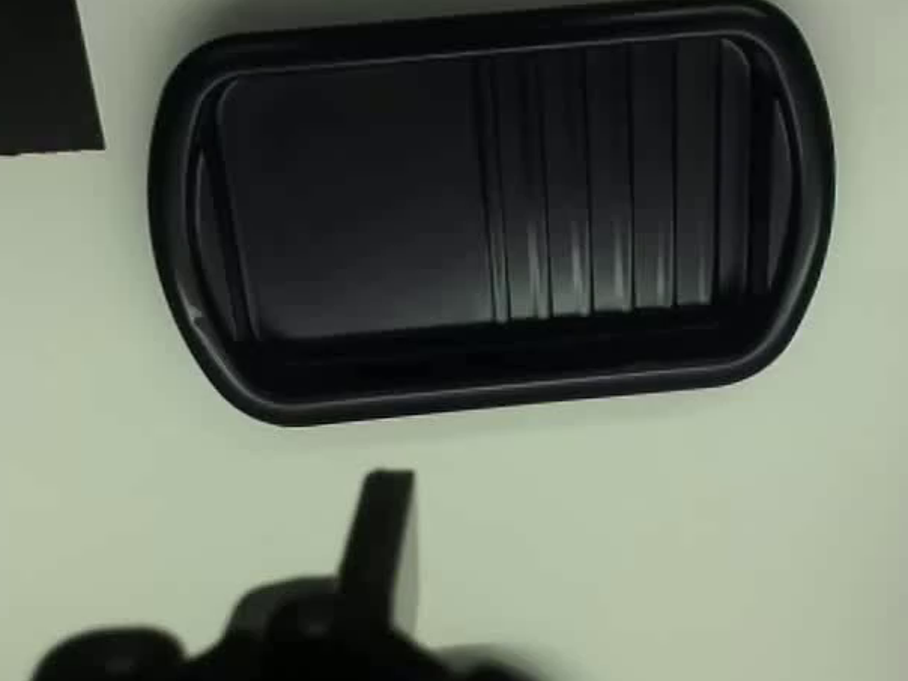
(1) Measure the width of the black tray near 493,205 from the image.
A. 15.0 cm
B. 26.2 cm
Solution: A. 15.0 cm
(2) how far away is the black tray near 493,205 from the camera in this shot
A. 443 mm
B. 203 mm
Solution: A. 443 mm
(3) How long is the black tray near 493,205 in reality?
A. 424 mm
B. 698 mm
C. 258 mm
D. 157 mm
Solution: C. 258 mm
